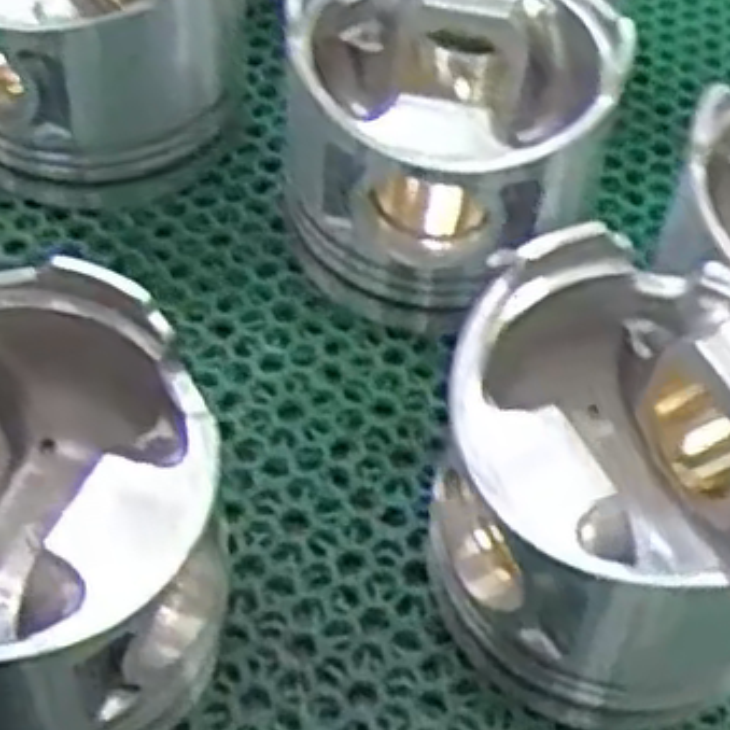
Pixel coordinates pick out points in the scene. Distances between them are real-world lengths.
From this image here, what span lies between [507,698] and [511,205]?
0.502 feet

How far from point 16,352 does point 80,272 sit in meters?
0.03

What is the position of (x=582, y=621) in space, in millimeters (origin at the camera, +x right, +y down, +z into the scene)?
(56, 66, 361)

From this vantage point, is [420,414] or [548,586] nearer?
[548,586]

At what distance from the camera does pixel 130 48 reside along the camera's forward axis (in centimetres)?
45.5

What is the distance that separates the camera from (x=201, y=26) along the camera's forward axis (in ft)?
1.53

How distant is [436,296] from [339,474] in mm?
70

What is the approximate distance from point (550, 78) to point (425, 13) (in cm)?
5.0

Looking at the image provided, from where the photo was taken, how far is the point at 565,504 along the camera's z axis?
1.162 ft

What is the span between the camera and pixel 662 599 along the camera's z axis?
0.34m

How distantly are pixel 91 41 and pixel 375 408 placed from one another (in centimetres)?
15.2

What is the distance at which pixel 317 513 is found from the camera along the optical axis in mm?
446

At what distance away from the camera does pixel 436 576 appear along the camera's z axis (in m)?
0.44

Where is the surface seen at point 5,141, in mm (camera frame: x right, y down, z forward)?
(-125, -78, 486)

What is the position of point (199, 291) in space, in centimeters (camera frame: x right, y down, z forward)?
(-5.9, -2.6, 49.5)

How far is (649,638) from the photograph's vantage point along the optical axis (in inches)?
14.33

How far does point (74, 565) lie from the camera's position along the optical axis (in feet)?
1.12

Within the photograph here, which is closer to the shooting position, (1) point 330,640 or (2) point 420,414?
(1) point 330,640

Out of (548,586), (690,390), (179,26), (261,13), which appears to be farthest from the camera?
(261,13)

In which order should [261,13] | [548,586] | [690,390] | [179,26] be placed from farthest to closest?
1. [261,13]
2. [179,26]
3. [690,390]
4. [548,586]

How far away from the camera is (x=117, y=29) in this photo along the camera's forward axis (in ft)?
1.46

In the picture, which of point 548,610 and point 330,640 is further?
point 330,640

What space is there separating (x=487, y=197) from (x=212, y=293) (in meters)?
0.11
